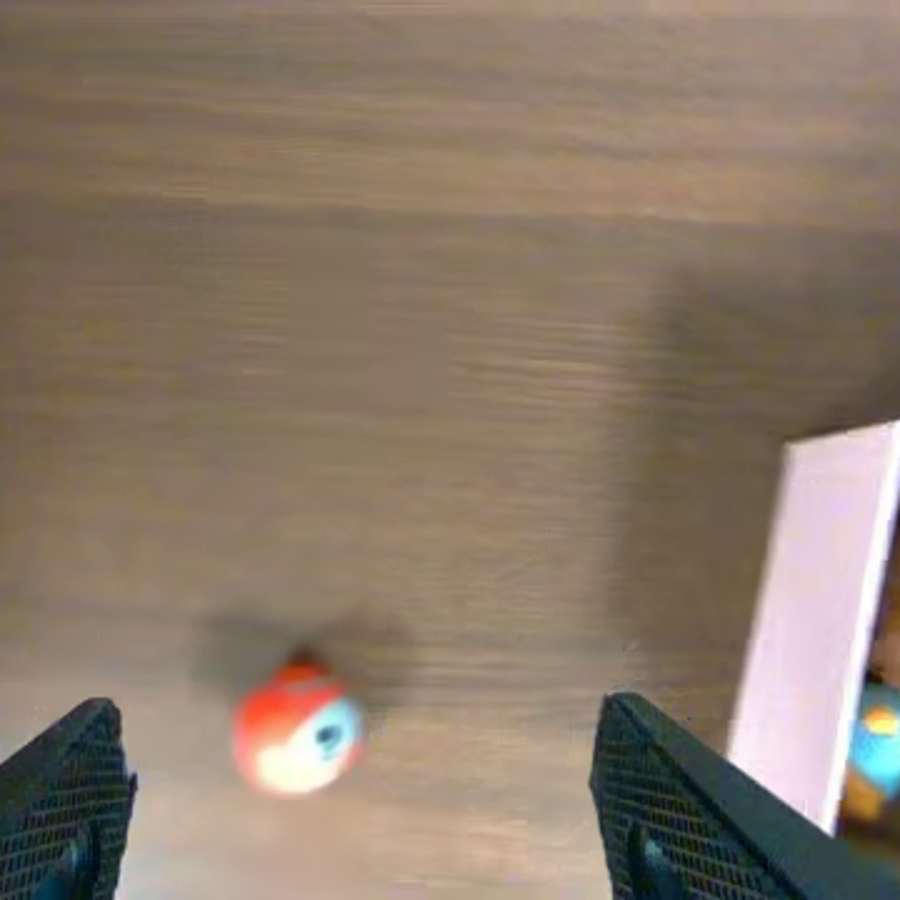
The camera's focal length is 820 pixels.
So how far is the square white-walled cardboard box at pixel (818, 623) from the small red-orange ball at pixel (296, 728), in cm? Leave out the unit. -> 23.8
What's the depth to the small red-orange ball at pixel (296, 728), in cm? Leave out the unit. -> 38.1
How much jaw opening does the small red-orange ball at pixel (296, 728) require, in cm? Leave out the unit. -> 6.3
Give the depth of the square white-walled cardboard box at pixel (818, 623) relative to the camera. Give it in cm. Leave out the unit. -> 35.2
